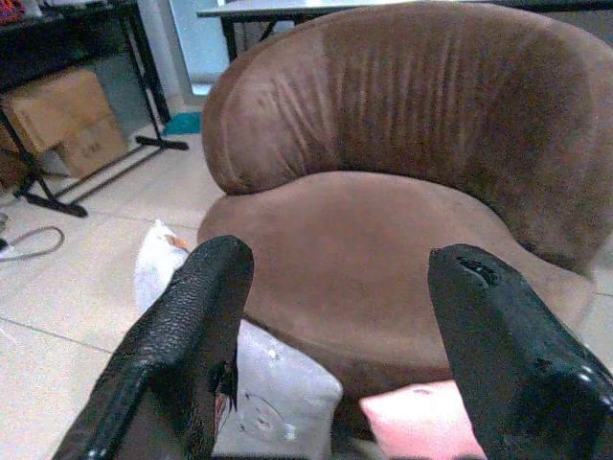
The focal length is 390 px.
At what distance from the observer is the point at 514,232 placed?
0.74m

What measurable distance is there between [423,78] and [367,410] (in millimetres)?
685

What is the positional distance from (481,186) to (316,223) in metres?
0.37

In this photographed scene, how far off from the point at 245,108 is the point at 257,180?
0.17m

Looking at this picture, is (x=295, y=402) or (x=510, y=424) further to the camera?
(x=295, y=402)

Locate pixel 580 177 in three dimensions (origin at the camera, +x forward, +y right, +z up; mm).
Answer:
(599, 422, 82)

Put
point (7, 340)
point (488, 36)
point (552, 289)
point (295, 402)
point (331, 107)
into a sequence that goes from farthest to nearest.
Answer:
point (7, 340) → point (331, 107) → point (488, 36) → point (552, 289) → point (295, 402)

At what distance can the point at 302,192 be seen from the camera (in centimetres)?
91.2

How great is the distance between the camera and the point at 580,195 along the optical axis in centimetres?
60.2

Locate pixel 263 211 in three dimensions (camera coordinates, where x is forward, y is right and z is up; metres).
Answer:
(0.843, -0.098, 0.041)

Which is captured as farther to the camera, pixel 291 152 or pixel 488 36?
pixel 291 152

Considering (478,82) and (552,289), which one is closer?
(552,289)

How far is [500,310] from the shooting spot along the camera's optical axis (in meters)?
0.07

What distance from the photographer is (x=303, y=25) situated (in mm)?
941

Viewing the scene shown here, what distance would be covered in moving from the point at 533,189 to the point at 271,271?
1.577 feet

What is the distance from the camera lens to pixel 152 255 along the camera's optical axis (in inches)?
31.39

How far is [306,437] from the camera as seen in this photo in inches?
21.53

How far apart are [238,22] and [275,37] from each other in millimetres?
319

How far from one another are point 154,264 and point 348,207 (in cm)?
40.8

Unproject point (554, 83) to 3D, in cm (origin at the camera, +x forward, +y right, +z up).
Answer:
(67.1, 42.6, 25.5)

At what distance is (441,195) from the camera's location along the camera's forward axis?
864 mm

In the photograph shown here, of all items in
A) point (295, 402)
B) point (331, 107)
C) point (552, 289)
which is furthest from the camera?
point (331, 107)

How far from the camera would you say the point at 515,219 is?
28.73 inches
